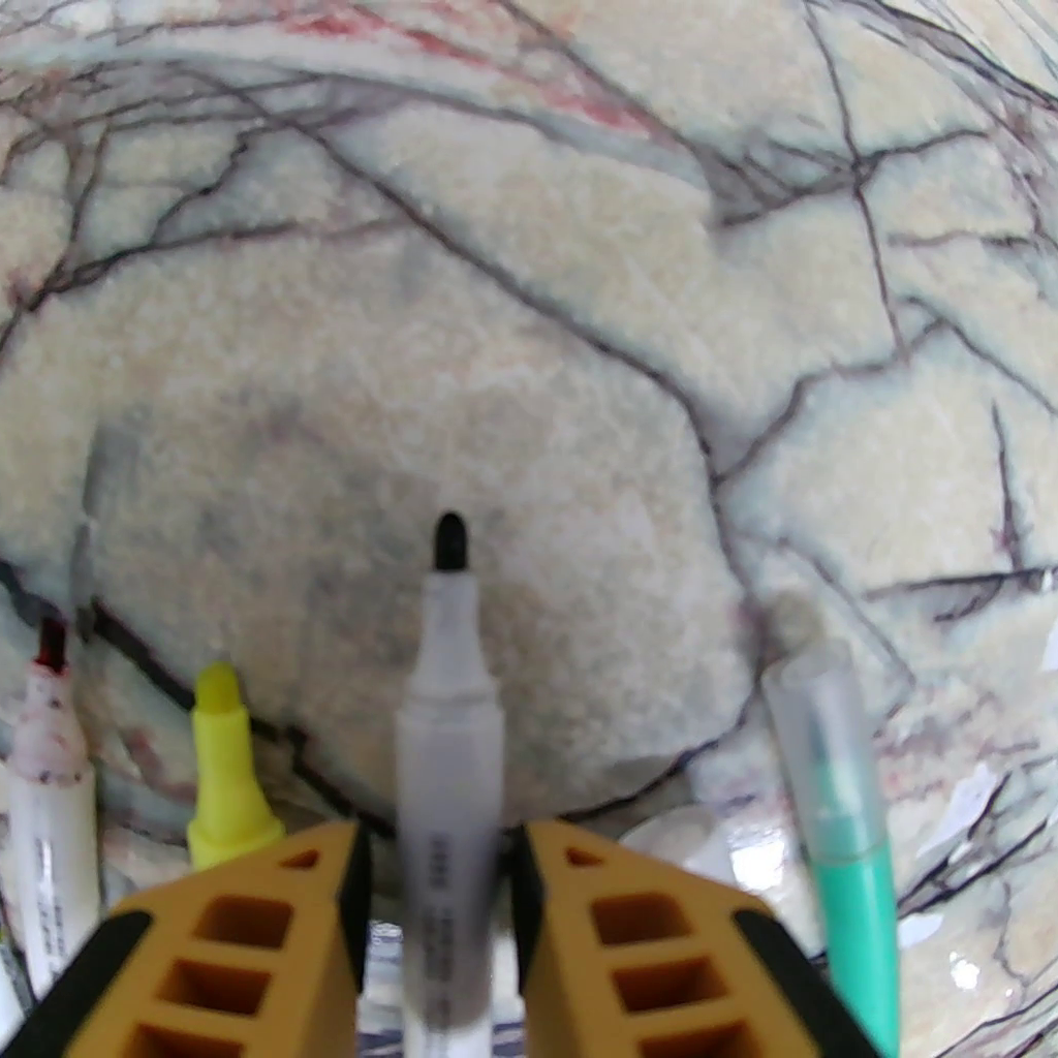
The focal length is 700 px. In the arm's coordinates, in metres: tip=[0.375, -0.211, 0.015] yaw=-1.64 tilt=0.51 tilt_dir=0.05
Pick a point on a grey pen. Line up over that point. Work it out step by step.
Grey pen: at (452, 722)
Spot straight below the gripper: (409, 825)
Offset right in the picture ≈ 0.006 m
Offset up in the picture ≈ 0.018 m
Picture right, in the arm's axes = (cos(yaw), sin(yaw)) = (cos(-1.64), sin(-1.64)) = (-0.069, -0.998)
Picture up, in the arm's axes = (-sin(yaw), cos(yaw)) = (0.998, -0.069)
Move = offset right · picture right + offset up · picture up = 0.006 · (-0.069, -0.998) + 0.018 · (0.998, -0.069) = (0.018, -0.007) m
Target = tip + move = (0.375, -0.211) + (0.018, -0.007) = (0.393, -0.218) m
Distance to move = √(0.018² + (-0.007)²) = 0.019 m
Lined up before moving (within 0.02 m)? 0.019 < 0.02, so yes
